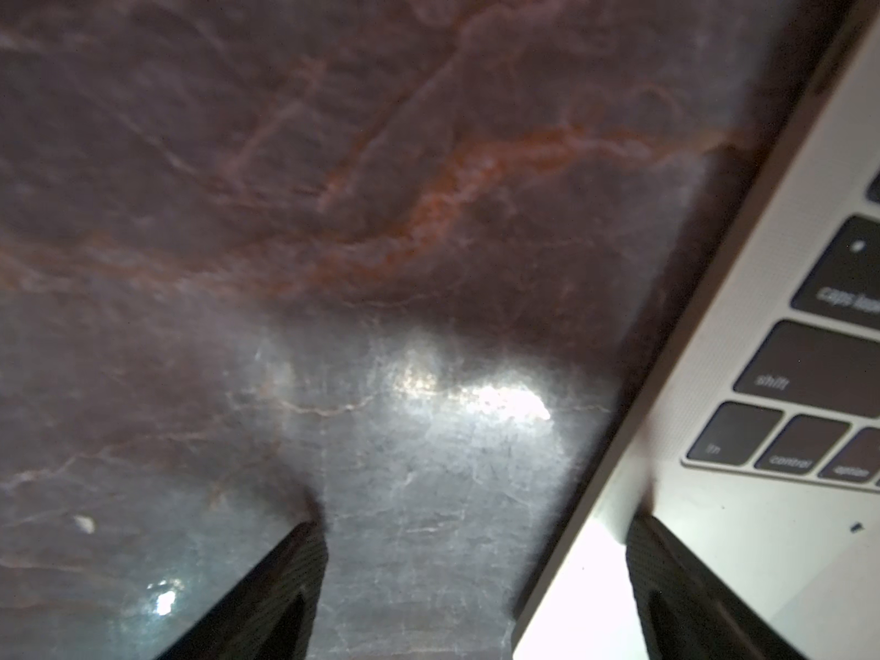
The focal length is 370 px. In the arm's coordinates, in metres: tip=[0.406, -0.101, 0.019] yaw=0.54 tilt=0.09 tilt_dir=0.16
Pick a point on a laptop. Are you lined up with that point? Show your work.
Laptop: at (808, 445)
Where the gripper would land: (475, 514)
Offset right in the picture ≈ 0.077 m
Offset up in the picture ≈ 0.025 m
Picture right, in the arm's axes = (cos(yaw), sin(yaw)) = (cos(0.54), sin(0.54)) = (0.858, 0.514)
Picture up, in the arm's axes = (-sin(yaw), cos(yaw)) = (-0.514, 0.858)
Move = offset right * picture right + offset up * picture up = 0.077 * (0.858, 0.514) + 0.025 * (-0.514, 0.858) = (0.053, 0.061) m
Target = tip + move = (0.406, -0.101) + (0.053, 0.061) = (0.459, -0.040) m
Length of the move = sqrt(0.053^2 + 0.061^2) = 0.081 m
Lined up (within 0.02 m)? 0.081 >= 0.02, so no
